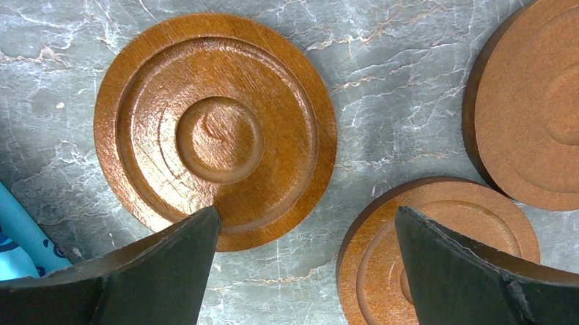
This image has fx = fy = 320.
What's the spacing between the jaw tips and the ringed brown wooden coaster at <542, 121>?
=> About 12.6 cm.
